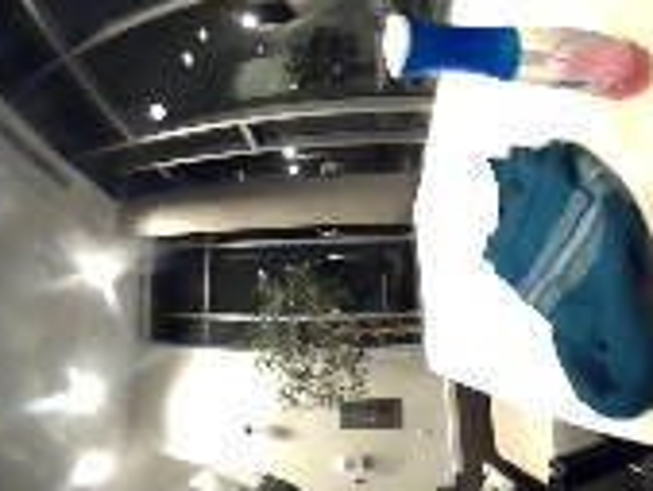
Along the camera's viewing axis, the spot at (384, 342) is 3.36 metres out.
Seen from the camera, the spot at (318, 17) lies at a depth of 2.35 metres.
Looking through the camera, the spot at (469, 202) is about 0.74 metres away.
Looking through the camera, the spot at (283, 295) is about 2.72 metres away.
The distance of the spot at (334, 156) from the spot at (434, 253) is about 2.69 metres.
